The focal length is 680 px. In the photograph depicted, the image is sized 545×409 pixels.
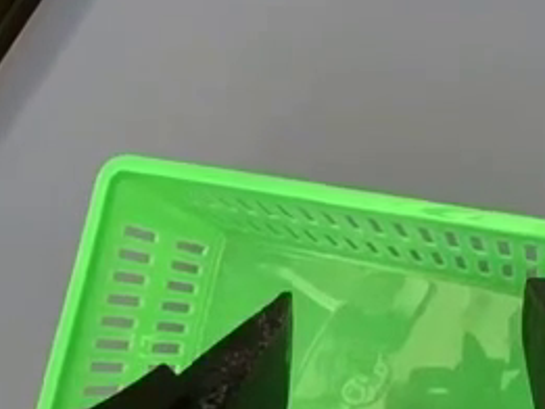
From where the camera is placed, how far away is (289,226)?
0.214 m

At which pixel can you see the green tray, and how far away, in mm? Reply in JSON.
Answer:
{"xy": [128, 261], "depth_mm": 215}

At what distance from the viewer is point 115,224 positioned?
0.687 feet

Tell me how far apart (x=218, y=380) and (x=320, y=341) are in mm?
160

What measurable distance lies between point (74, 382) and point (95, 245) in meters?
0.041

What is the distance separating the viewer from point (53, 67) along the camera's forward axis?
0.989 feet

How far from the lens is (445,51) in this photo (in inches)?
9.19

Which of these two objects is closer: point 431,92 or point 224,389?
point 224,389

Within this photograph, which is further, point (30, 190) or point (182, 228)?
point (30, 190)

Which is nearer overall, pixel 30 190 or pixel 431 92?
pixel 431 92

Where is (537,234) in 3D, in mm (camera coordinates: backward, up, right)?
(-155, -7, 63)

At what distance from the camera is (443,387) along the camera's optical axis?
0.688ft

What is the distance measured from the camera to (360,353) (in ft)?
0.729

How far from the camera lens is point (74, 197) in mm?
283

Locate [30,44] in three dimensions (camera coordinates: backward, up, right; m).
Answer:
(-0.309, 0.071, -0.107)

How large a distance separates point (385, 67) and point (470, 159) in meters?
0.047

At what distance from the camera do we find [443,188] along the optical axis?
0.224 metres

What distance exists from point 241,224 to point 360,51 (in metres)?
0.077
